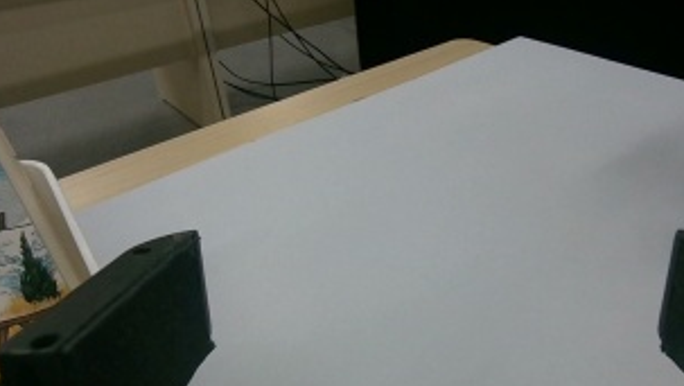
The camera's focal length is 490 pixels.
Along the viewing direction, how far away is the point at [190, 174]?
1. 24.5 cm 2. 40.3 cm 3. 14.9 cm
2.
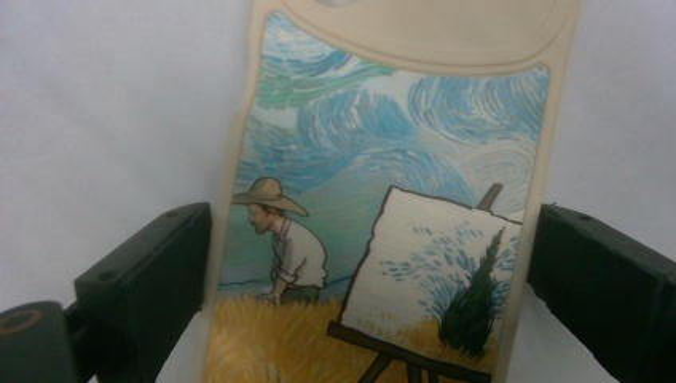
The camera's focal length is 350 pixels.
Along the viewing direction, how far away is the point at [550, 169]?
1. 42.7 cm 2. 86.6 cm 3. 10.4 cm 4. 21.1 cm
3.
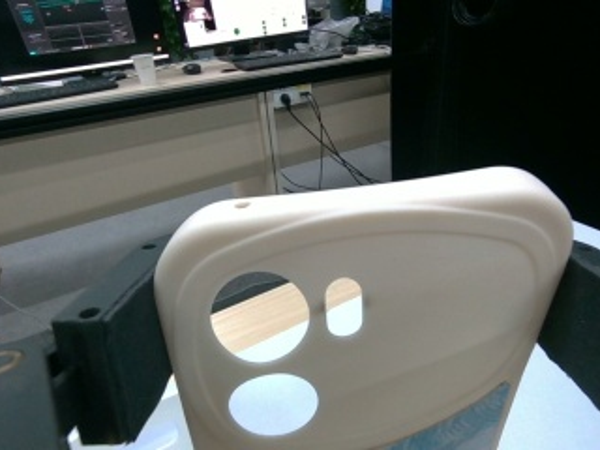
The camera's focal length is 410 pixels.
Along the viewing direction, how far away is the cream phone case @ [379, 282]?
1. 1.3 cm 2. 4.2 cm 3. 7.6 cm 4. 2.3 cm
3.
